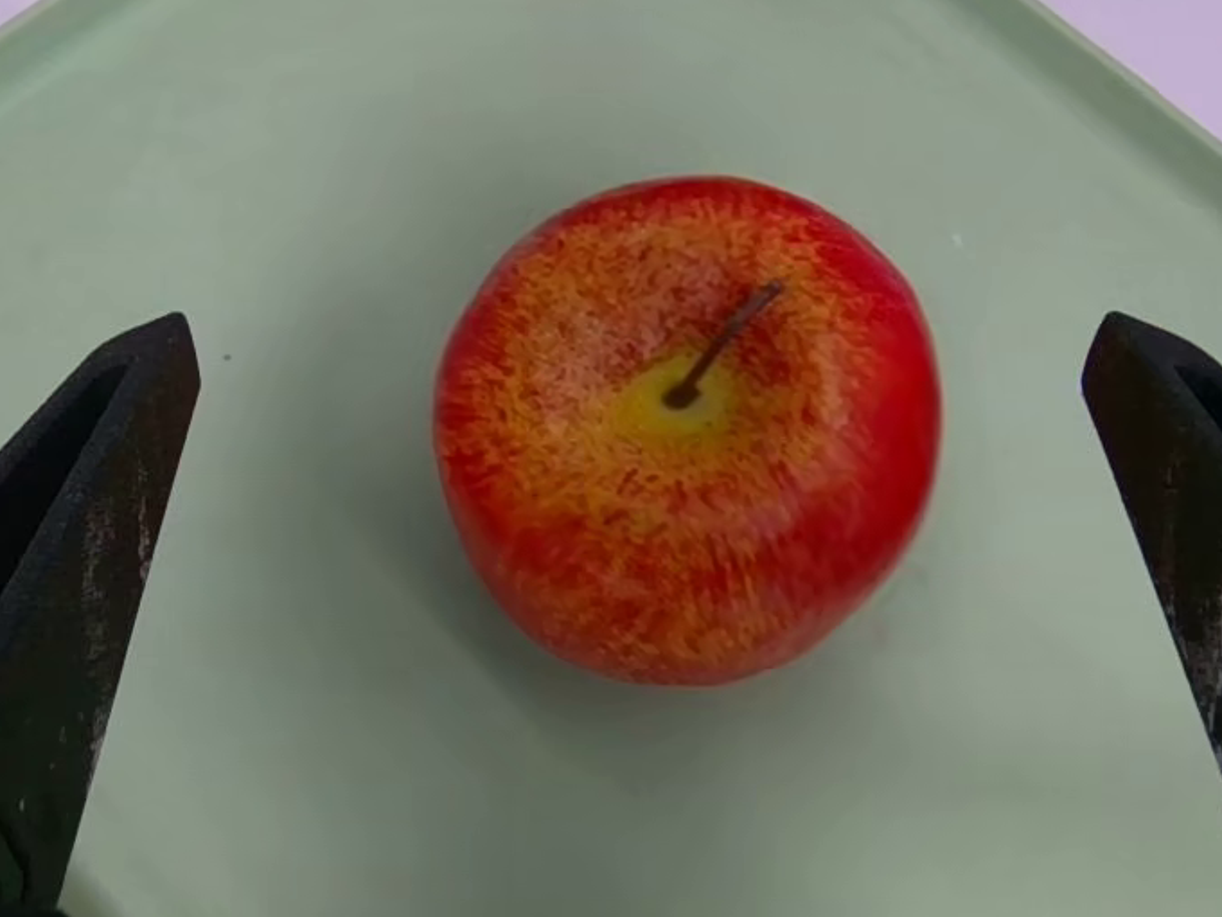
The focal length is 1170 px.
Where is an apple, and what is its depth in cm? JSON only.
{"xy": [690, 383], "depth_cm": 16.7}
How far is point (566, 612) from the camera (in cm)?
16.1
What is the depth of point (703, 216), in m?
0.17
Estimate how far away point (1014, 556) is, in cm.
22.6
